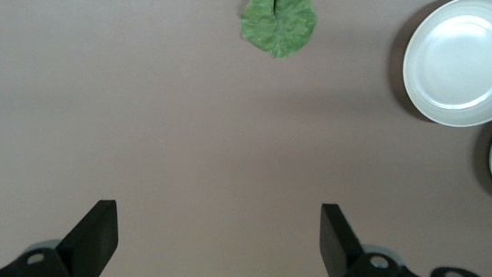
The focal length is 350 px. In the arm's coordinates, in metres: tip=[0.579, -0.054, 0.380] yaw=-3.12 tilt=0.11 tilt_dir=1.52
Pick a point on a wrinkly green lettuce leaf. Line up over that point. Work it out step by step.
Wrinkly green lettuce leaf: at (279, 19)
Going straight down, the gripper lands at: (236, 80)
Offset right in the image ≈ 0.066 m
Offset up in the image ≈ 0.093 m
Image right, in the arm's axes = (cos(yaw), sin(yaw)) = (cos(-3.12), sin(-3.12)) = (-1.000, -0.022)
Image up, in the arm's axes = (-sin(yaw), cos(yaw)) = (0.022, -1.000)
Move = offset right * image right + offset up * image up = 0.066 * (-1.000, -0.022) + 0.093 * (0.022, -1.000) = (-0.064, -0.094) m
New position = tip + move = (0.579, -0.054) + (-0.064, -0.094) = (0.515, -0.148) m
Length of the move = sqrt((-0.064)^2 + (-0.094)^2) = 0.114 m
Lined up before moving (within 0.02 m)? 0.114 >= 0.02, so no
